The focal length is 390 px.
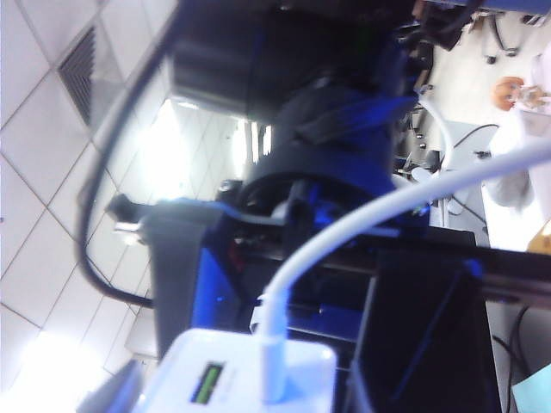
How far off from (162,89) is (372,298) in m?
3.095

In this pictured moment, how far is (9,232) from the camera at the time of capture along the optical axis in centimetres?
184.7

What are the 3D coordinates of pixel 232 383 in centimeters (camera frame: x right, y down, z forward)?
(-1.2, 4.2, 9.3)

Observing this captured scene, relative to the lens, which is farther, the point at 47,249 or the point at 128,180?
the point at 128,180

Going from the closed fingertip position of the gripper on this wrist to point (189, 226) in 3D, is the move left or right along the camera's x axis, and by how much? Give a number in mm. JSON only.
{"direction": "left", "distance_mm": 23}

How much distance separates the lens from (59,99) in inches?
78.72

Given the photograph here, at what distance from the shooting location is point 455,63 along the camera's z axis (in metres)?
2.498

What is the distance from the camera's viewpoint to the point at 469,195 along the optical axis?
2.051ft

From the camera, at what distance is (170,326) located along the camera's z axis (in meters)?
0.127

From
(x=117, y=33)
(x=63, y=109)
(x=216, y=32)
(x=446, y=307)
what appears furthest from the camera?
(x=117, y=33)

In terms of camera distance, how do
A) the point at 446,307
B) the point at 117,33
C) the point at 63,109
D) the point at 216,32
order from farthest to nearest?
the point at 117,33, the point at 63,109, the point at 216,32, the point at 446,307

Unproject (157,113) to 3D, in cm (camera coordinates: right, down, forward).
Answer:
(-93.0, -70.5, 292.0)

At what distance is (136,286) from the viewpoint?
124.32 inches

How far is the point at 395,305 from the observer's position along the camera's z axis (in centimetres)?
10.8

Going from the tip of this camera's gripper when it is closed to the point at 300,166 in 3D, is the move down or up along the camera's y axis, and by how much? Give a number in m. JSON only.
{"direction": "up", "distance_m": 0.053}

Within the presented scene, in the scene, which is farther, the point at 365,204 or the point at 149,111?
the point at 149,111

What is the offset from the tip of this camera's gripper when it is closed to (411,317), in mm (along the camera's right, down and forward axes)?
(44, -8, 12)

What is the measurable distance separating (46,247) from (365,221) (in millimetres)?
2388

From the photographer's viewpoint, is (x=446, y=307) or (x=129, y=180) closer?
(x=446, y=307)

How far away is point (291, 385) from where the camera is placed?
0.093m

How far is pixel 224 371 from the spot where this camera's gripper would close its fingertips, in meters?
0.006

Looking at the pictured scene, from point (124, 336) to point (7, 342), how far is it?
3.833 ft

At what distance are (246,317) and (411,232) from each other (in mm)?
82

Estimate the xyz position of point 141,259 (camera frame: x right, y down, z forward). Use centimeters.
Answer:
(-114.2, 41.9, 316.8)

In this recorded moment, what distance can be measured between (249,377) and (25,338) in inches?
97.59

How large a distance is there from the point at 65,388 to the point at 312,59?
289.5 centimetres

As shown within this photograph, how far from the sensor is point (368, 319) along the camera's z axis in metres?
0.109
